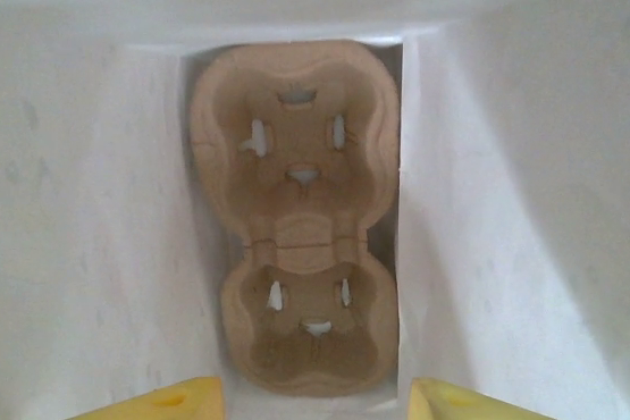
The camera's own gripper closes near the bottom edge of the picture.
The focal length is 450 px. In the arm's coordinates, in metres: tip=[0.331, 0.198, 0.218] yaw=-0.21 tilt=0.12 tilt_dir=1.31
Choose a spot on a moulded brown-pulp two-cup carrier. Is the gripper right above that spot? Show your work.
Moulded brown-pulp two-cup carrier: at (295, 218)
Spot straight below the gripper: (313, 197)
Offset right in the image ~ -0.010 m
Offset up in the image ~ -0.008 m
Image right, in the arm's axes = (cos(yaw), sin(yaw)) = (cos(-0.21), sin(-0.21)) = (0.978, -0.208)
Image up, in the arm's axes = (-sin(yaw), cos(yaw)) = (0.208, 0.978)
Move = offset right * image right + offset up * image up = -0.010 * (0.978, -0.208) + (-0.008) * (0.208, 0.978) = (-0.011, -0.006) m
New position = tip + move = (0.331, 0.198) + (-0.011, -0.006) = (0.320, 0.192) m
Length of the move = sqrt((-0.011)**2 + (-0.006)**2) = 0.013 m
Lined up (within 0.02 m)? 0.013 < 0.02, so yes
